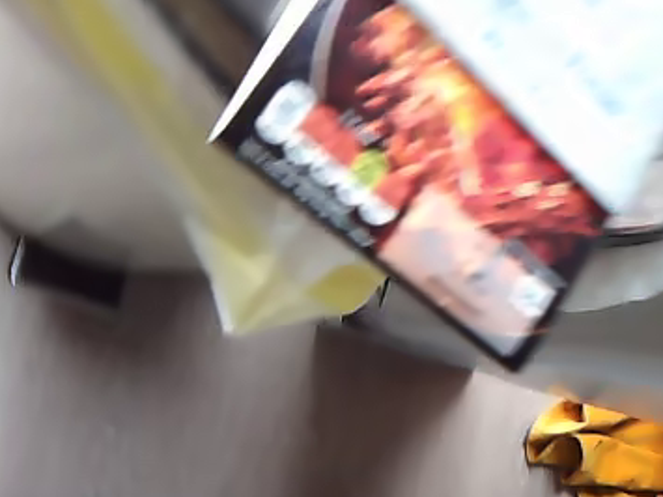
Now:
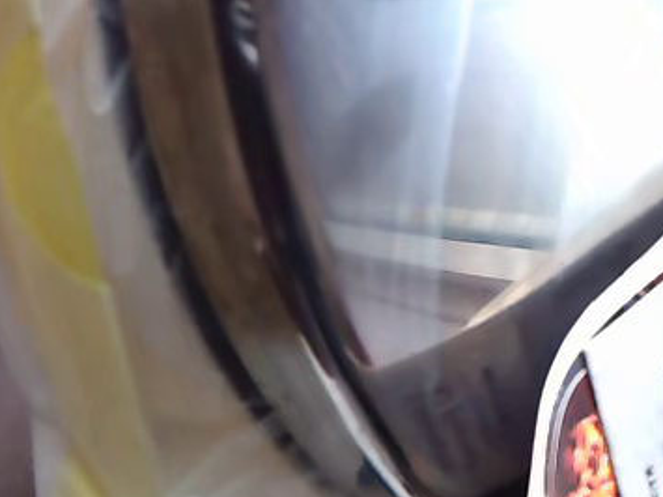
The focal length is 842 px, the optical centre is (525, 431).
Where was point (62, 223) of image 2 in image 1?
[131, 60]
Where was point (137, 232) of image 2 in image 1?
[170, 49]
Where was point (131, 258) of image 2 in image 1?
[173, 68]
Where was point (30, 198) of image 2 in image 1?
[110, 52]
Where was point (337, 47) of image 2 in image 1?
out of view
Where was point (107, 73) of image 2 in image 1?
out of view
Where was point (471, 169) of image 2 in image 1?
out of view
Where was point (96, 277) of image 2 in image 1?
[161, 88]
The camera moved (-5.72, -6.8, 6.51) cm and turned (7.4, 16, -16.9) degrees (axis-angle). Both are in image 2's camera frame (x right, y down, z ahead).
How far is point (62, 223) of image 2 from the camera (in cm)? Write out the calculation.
Match in image 1: (131, 60)
Lens distortion: small
Corrected for the turn = (131, 60) rotated by (-7.4, -16, 16.9) degrees = (-32, -10)
Shift in y = -10 - 223 = -233 px
Pixels from centre = -10 - 431 = -441 px
Depth = (focal length · move down - pixels from centre · move ahead) / shift = (842 · (-6.8) - (-441) · 6.51) / (-233) = (-5725.6 - (-2870.91)) / (-233) = -2854.69 / (-233) = 12.3 cm
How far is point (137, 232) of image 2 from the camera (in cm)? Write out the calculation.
Match in image 1: (170, 49)
Lens distortion: small
Corrected for the turn = (170, 49) rotated by (-7.4, -16, 16.9) degrees = (18, -2)
Shift in y = -2 - 232 = -234 px
Pixels from centre = -2 - 431 = -433 px
Depth = (focal length · move down - pixels from centre · move ahead) / shift = (842 · (-6.8) - (-433) · 6.51) / (-234) = (-5725.6 - (-2818.83)) / (-234) = -2906.77 / (-234) = 12.4 cm
